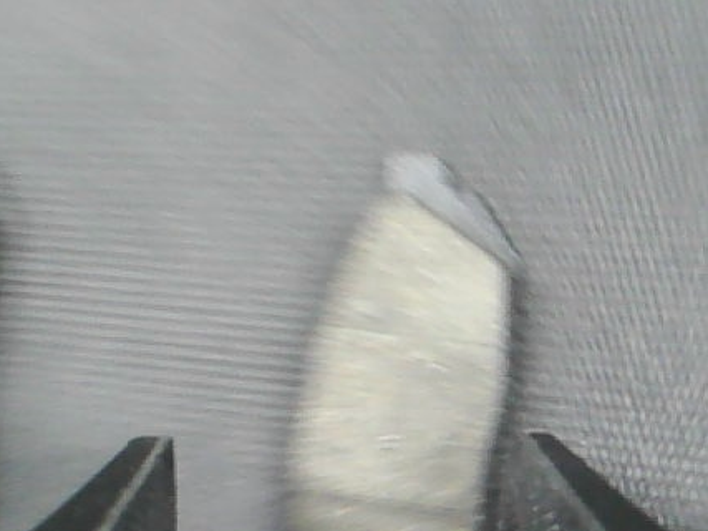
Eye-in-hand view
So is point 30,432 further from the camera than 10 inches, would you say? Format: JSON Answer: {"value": false}
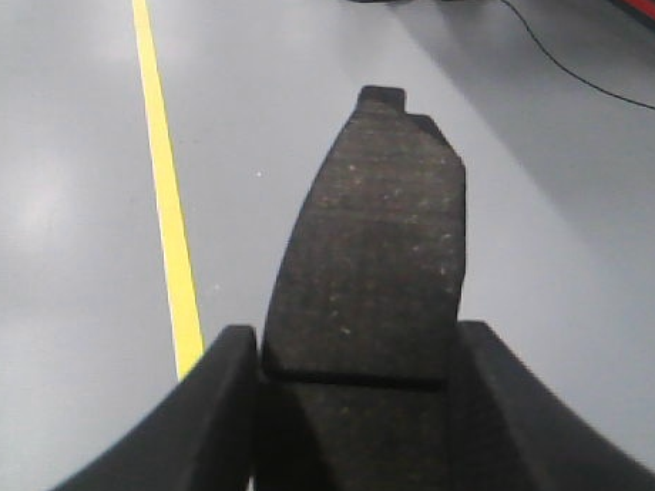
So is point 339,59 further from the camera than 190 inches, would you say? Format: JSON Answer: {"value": false}
